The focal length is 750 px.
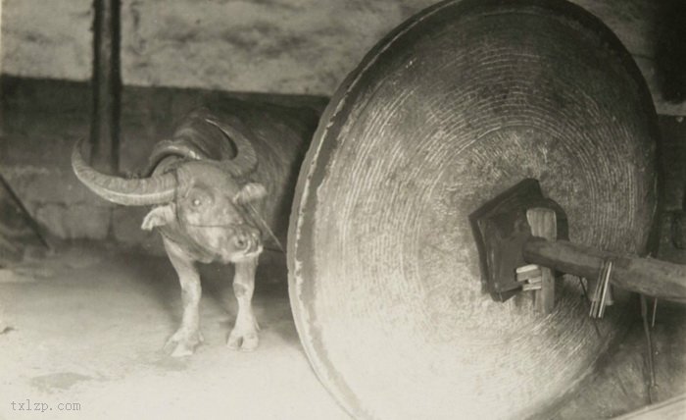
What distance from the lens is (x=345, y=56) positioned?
190 inches

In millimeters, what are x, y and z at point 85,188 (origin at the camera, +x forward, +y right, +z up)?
(5066, -1742, 143)

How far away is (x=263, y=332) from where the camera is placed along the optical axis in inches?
147

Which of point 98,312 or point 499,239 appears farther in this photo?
point 98,312

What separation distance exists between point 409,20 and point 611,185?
4.02 feet

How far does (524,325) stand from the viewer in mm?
3098

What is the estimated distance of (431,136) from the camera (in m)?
2.76

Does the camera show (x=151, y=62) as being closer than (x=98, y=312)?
No

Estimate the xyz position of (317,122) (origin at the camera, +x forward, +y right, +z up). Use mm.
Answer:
(4223, -147, 495)

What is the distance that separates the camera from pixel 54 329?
12.0 feet

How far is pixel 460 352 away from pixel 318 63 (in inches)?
98.3

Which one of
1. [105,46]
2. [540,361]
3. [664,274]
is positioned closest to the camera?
[664,274]

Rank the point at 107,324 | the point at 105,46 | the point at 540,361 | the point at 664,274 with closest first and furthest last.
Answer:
the point at 664,274 → the point at 540,361 → the point at 107,324 → the point at 105,46

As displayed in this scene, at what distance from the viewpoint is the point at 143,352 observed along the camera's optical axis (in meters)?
3.42

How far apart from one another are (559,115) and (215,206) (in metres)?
1.45

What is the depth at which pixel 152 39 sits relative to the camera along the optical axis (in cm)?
489

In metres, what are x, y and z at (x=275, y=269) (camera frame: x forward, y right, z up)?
(4.90, -0.44, -0.39)

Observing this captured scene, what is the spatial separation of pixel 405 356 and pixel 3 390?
1596mm

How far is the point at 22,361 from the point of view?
127 inches

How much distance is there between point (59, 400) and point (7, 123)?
2.64 meters

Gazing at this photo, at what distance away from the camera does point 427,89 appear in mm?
2703

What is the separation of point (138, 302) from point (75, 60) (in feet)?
5.80

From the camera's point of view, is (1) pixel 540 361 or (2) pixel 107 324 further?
(2) pixel 107 324
